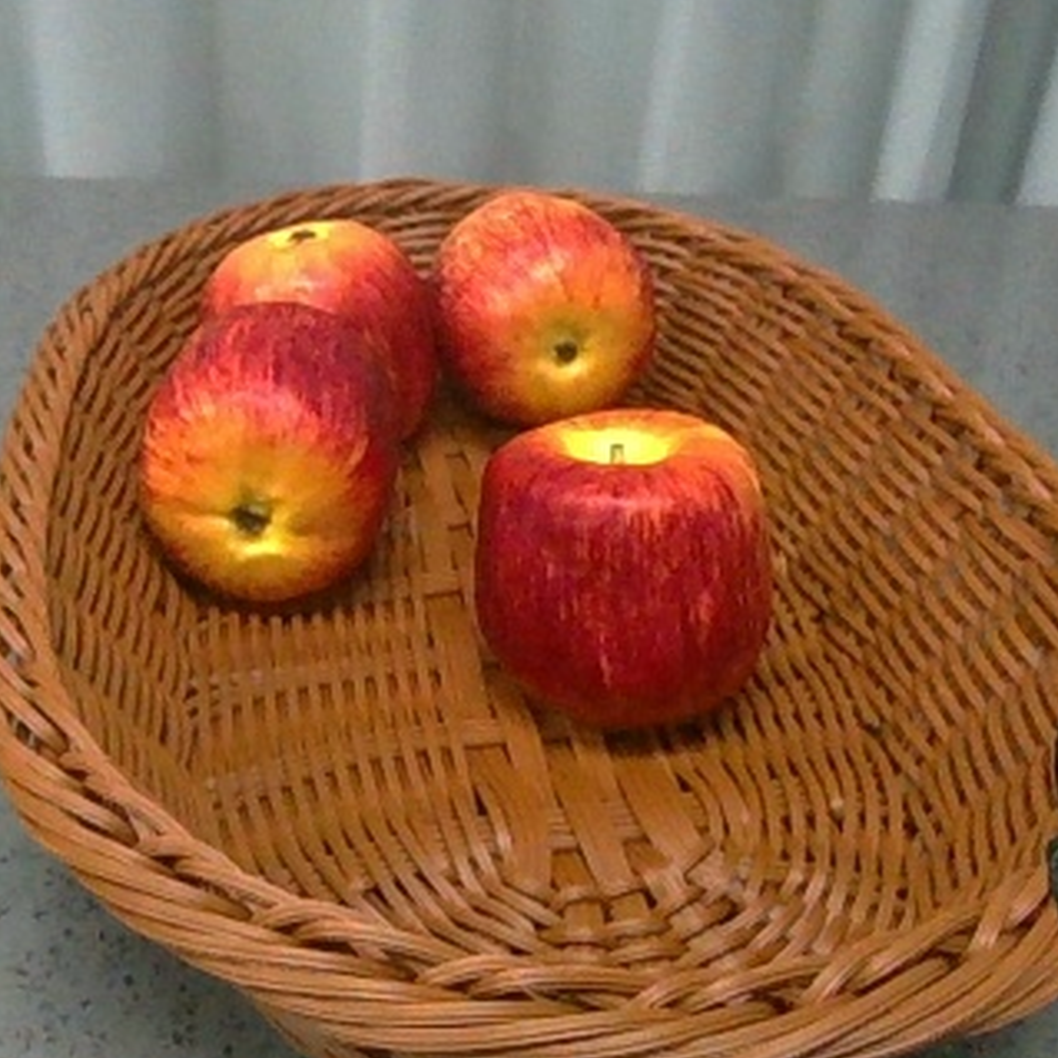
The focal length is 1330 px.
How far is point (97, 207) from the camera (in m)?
0.637
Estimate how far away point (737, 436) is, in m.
0.403
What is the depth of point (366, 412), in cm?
32.0
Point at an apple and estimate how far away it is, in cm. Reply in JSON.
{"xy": [621, 558], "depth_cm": 26.7}
